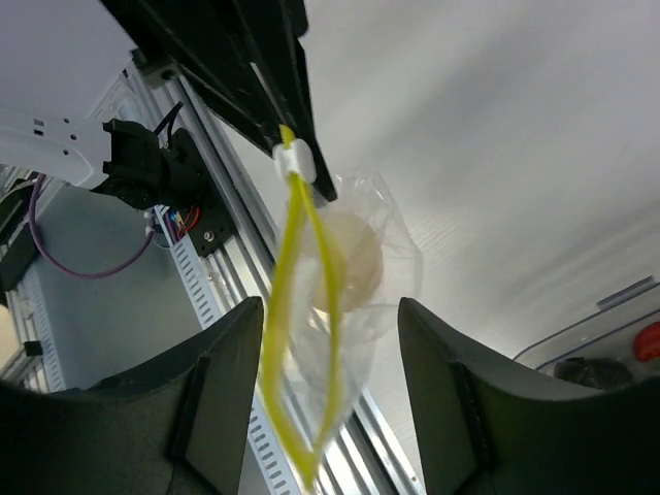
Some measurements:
Determine the additional camera distance of the point at [166, 254] over the point at [471, 19]. Report lengths in cm.
Answer: Close to 18.9 cm.
How far is the point at [252, 480] from where the picture was taken? Report lengths in cm.
Answer: The camera is 47.2 cm from the point at [252, 480].
Check which of the point at [641, 160] and the point at [191, 19] is farther from the camera.
Answer: Looks like the point at [641, 160].
Can you measure the point at [635, 275] to the point at [641, 160]? Report lengths in cm.
Answer: Just about 9.3 cm.
